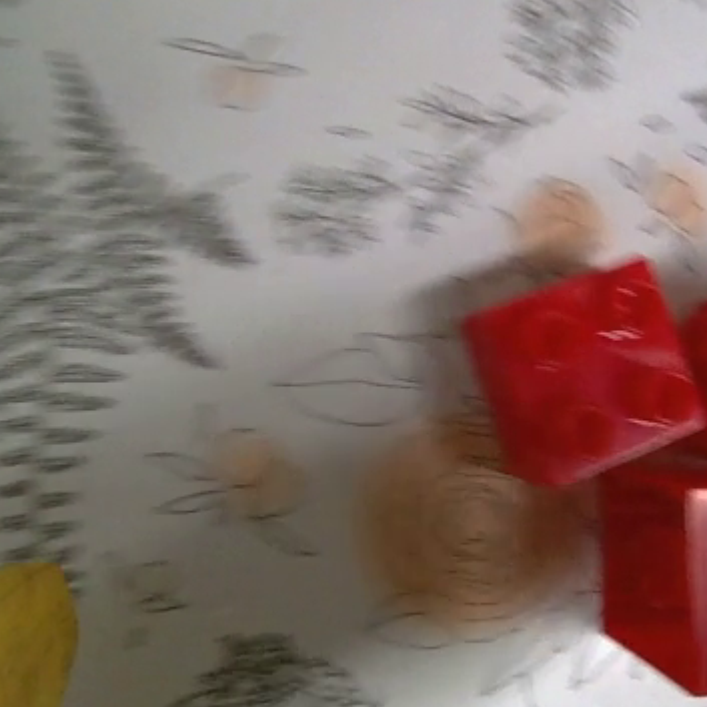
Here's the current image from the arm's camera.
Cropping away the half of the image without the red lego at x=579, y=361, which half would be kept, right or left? Right
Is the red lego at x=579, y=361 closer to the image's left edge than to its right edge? No
